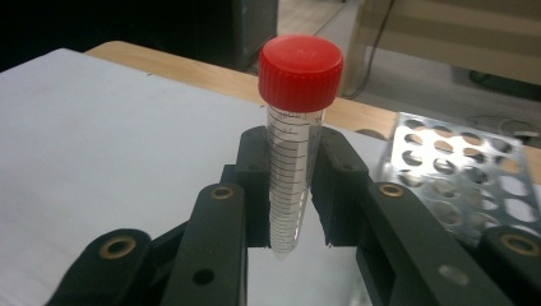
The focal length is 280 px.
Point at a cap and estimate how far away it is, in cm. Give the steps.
Location: (301, 60)
Edge pixels: (259, 73), (340, 73)
Span in the image = 340 - 259 = 81 px
Real span ≈ 1.9 cm
Distance from the camera = focal length · real span / span in the image = 280 · 1.9 / 81 = 6.6 cm
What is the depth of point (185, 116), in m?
0.369
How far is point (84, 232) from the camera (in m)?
0.245
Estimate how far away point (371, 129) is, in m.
0.394
